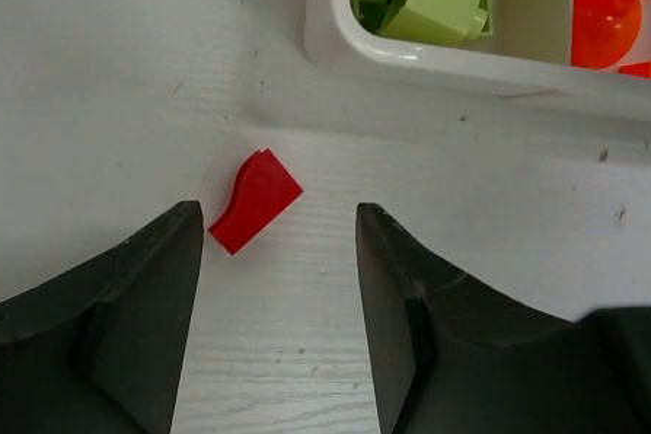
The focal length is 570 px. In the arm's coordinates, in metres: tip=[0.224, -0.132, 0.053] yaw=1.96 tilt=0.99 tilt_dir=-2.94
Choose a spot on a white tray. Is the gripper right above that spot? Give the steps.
White tray: at (328, 12)
Where the gripper would land: (259, 211)
Gap right in the picture ≈ 0.010 m
Gap up in the picture ≈ 0.053 m
Picture right, in the arm's axes = (cos(yaw), sin(yaw)) = (cos(1.96), sin(1.96)) = (-0.379, 0.925)
Picture up, in the arm's axes = (-sin(yaw), cos(yaw)) = (-0.925, -0.379)
Move = gap right × picture right + gap up × picture up = 0.010 × (-0.379, 0.925) + 0.053 × (-0.925, -0.379) = (-0.053, -0.011) m
New position = tip + move = (0.224, -0.132) + (-0.053, -0.011) = (0.171, -0.143) m
Distance to move = √((-0.053)² + (-0.011)²) = 0.054 m
Lined up (within 0.02 m)? 0.054 ≥ 0.02, so no
